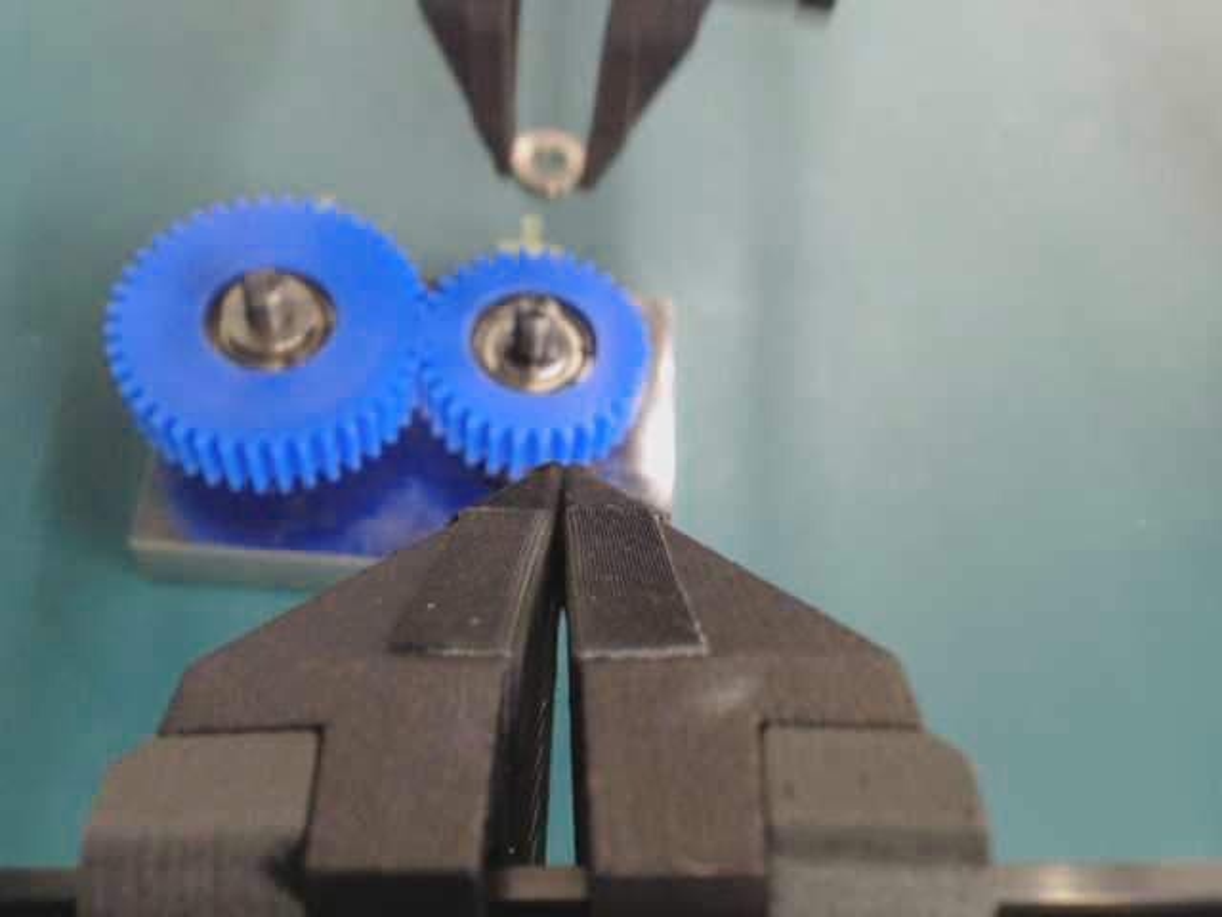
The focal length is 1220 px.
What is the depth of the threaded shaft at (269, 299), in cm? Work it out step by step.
Real size ≈ 1.8 cm
Edge pixels: (266, 269), (275, 341)
Size in the image = √((275 - 266)² + (341 - 269)²) = 73 px
Distance from the camera = focal length · real size / size in the image = 1220 · 1.8 / 73 = 30.1 cm
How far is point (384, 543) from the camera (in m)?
0.324
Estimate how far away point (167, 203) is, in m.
0.399
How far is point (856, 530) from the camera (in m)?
0.361
